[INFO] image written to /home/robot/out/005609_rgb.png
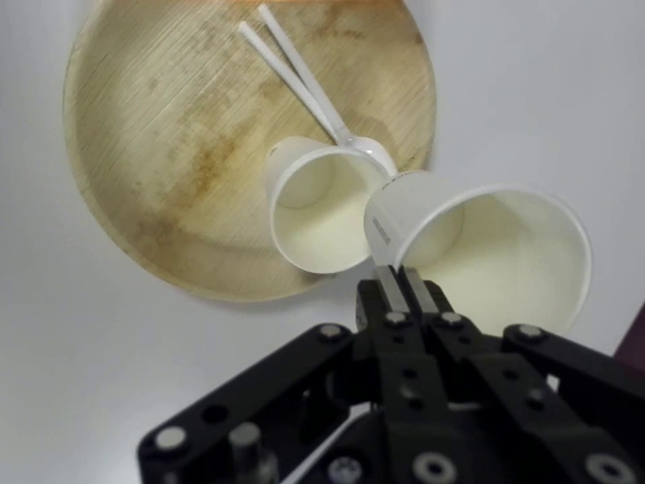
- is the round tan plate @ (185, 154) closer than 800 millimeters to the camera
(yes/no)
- yes
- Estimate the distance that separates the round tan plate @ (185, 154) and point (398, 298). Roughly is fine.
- about 238 millimeters
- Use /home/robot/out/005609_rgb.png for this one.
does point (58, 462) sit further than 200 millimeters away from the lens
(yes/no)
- yes
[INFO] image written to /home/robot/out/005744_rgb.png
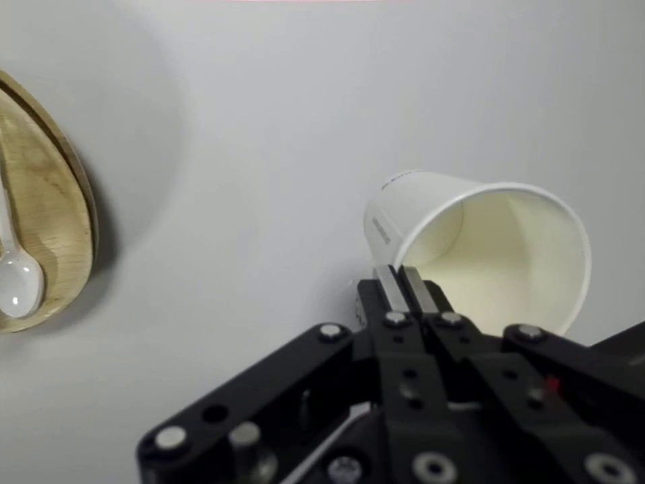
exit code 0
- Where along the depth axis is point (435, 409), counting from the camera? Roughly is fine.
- about 86 millimeters
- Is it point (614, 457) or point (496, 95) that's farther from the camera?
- point (496, 95)
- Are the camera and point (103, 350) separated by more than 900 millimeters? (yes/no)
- no
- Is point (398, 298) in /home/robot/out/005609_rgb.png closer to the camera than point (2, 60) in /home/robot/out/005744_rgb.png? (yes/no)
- yes
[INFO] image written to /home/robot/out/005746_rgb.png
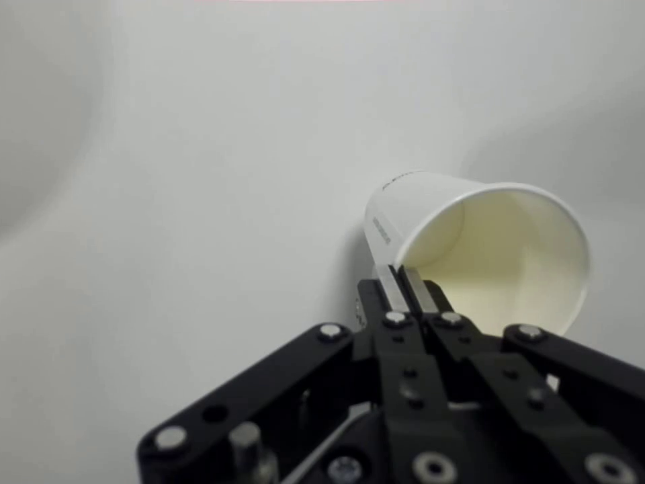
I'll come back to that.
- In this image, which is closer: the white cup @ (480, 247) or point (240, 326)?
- the white cup @ (480, 247)
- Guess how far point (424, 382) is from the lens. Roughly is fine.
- about 93 millimeters
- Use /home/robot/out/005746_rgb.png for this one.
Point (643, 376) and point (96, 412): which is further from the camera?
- point (96, 412)
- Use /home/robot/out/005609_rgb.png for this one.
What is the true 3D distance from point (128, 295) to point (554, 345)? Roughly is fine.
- about 343 millimeters
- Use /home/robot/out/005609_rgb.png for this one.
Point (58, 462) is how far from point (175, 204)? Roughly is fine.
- about 279 millimeters
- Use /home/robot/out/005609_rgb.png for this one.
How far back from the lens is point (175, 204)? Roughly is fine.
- about 340 millimeters
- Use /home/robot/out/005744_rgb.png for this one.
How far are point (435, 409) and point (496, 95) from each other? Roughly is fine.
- about 395 millimeters
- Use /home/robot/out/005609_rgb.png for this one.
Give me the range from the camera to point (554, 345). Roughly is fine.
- about 118 millimeters
